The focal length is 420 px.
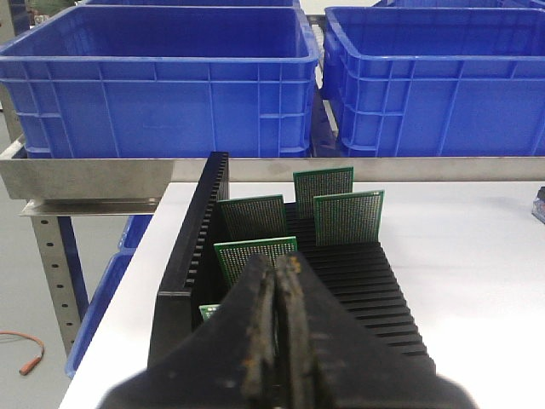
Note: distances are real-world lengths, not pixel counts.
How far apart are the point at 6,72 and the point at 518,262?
2.061 feet

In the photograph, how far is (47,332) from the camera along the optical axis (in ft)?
4.14

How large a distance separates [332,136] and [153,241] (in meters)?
0.33

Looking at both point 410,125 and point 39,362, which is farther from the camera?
point 39,362

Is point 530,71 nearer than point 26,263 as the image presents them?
Yes

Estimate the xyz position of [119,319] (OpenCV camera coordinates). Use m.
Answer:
(-0.133, 0.114, 0.366)

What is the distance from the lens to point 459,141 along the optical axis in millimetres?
607

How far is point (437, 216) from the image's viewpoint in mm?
527

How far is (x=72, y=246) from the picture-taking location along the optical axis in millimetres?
816

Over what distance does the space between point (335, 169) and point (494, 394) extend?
218 mm

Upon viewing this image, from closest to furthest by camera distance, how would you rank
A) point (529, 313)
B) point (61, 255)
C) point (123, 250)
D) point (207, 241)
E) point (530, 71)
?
point (207, 241) → point (529, 313) → point (530, 71) → point (61, 255) → point (123, 250)

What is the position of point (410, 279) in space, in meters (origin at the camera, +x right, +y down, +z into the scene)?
(0.136, 0.091, 0.416)

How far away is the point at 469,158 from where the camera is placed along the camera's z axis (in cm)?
61.2

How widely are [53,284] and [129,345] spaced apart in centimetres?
57.0

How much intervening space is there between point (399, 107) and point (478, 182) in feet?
0.55

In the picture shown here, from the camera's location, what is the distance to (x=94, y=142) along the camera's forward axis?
23.13 inches

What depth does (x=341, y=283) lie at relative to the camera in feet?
1.18

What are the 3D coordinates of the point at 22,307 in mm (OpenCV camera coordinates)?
(-803, 385, 1359)

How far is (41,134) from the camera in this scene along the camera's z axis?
0.58m

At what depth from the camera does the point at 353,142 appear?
0.61 metres

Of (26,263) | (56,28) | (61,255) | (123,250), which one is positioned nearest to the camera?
(56,28)

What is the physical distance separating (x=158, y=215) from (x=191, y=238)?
9.16 inches

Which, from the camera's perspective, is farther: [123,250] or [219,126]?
[123,250]
